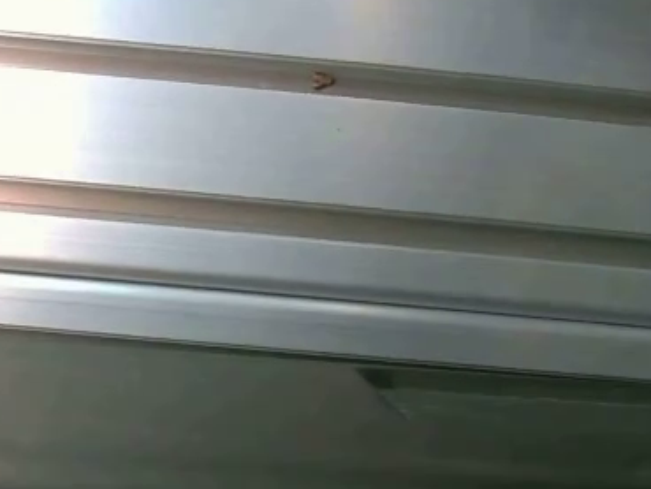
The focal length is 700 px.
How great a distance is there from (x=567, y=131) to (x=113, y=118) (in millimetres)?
128

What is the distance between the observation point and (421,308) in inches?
8.19

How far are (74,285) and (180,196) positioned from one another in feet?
0.139

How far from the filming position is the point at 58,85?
0.204 meters

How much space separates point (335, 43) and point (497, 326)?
9.4 centimetres

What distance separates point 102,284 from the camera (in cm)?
21.0

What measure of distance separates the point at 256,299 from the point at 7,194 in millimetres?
79

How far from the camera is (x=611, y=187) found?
199 millimetres

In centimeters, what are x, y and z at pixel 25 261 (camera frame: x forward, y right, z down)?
(21.0, -8.9, 0.5)

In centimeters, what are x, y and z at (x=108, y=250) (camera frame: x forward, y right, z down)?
(21.0, -6.4, 0.2)

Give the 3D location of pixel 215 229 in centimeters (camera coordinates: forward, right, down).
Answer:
(21.0, -3.3, -0.4)

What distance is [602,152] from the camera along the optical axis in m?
0.199

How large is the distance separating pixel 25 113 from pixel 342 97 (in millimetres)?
89

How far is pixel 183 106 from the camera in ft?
0.666

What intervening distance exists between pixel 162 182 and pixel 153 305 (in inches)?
1.44

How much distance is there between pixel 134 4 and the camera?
0.203 meters

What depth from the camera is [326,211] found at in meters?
0.207

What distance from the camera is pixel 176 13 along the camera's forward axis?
20.3cm
